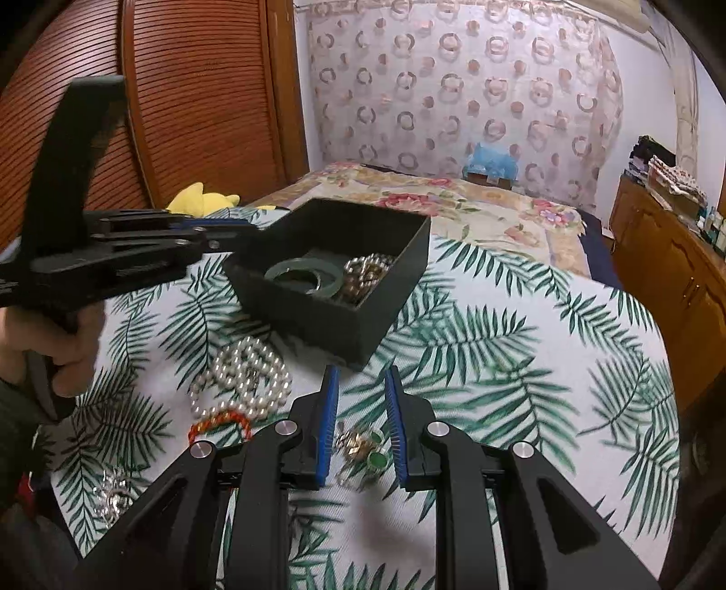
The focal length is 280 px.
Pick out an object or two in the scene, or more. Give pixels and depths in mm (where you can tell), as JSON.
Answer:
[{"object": "cloth", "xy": [522, 363], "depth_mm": 178}, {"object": "green ring", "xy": [379, 461]}, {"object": "green bangle", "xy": [302, 278]}]

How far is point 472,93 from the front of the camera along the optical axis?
1350 millimetres

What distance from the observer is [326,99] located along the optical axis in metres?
1.76

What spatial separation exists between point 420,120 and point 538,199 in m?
1.06

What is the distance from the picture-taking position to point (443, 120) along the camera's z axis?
5.140ft

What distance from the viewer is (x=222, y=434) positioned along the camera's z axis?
6.14 inches

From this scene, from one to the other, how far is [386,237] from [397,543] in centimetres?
24.1

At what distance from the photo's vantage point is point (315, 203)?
0.27 metres

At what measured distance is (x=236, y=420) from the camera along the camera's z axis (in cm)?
16.3

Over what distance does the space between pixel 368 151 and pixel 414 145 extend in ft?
1.24

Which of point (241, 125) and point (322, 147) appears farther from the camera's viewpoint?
point (322, 147)

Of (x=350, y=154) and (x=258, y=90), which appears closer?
(x=258, y=90)

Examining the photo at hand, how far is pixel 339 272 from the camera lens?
252mm

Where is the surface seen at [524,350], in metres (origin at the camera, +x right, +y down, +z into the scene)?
(0.124, 0.034, 0.186)

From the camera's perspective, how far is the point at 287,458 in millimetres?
68

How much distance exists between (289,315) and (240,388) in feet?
0.20

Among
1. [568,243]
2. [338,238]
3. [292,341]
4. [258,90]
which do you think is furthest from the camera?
[258,90]

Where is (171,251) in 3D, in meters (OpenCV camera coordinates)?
(-0.086, -0.025, 0.104)
